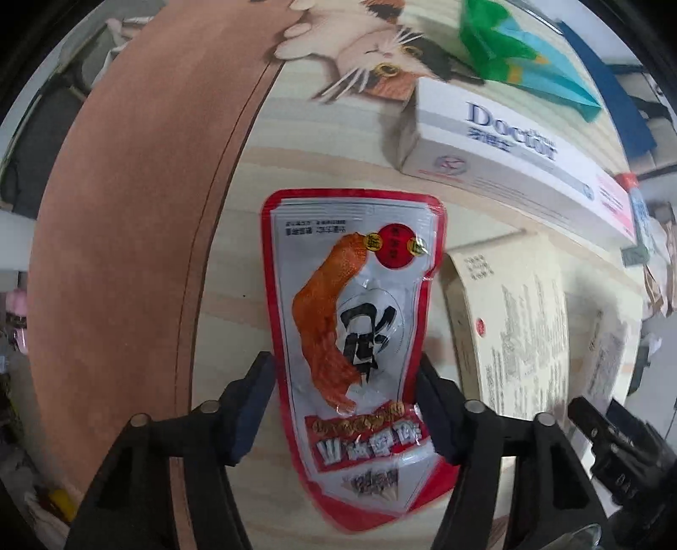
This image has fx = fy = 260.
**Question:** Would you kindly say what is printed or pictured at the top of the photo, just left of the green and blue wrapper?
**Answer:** It is a picture of a cat with whiskers.

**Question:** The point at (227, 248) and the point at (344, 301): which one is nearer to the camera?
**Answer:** It looks like the point at (344, 301) is nearer.

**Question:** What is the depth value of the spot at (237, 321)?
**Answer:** Its depth is about 0.137 meters.

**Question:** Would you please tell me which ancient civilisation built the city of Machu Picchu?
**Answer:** Machu Picchu was built by the Inca civilisation.

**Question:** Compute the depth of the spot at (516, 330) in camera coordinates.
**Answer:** Approximately 0.132 meters.

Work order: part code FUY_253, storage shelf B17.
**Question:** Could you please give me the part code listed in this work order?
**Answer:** FUY_253

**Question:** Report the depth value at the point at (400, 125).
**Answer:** I'd estimate 0.148 meters.

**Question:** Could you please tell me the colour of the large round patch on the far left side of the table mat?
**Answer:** Brown

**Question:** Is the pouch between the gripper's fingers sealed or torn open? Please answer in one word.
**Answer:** Sealed

